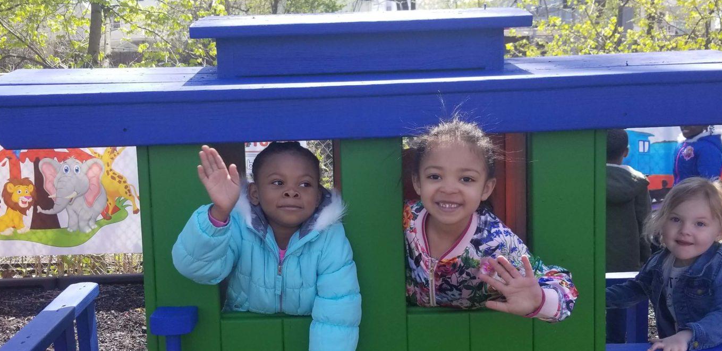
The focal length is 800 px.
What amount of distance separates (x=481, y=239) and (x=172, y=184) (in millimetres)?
821

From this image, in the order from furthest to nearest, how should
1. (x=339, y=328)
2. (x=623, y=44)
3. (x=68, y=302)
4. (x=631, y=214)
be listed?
(x=623, y=44) > (x=631, y=214) > (x=68, y=302) > (x=339, y=328)

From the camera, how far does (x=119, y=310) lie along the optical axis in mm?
6135

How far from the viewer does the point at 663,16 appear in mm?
8406

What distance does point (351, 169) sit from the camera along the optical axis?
204 cm

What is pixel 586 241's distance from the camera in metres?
2.10

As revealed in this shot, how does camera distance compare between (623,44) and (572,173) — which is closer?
(572,173)

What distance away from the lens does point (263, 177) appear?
216 centimetres

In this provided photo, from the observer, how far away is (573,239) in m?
2.10

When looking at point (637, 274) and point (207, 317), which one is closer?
point (207, 317)

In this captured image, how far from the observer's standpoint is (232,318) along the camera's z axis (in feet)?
6.88

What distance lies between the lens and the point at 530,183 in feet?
6.91

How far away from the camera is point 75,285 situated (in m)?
3.16

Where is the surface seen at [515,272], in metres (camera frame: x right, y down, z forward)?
(0.36, 0.23, 1.89)

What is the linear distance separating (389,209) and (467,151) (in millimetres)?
253

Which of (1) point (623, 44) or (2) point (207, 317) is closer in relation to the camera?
(2) point (207, 317)

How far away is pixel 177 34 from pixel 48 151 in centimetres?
401

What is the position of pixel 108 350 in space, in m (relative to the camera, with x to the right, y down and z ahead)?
(-1.67, 1.15, 5.20)

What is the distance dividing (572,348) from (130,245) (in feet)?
17.4

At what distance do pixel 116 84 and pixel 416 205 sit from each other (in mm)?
867

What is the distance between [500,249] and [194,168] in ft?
2.70

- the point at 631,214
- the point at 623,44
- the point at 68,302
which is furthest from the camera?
the point at 623,44

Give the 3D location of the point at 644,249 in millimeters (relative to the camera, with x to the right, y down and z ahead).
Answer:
(1783, 468, 5066)
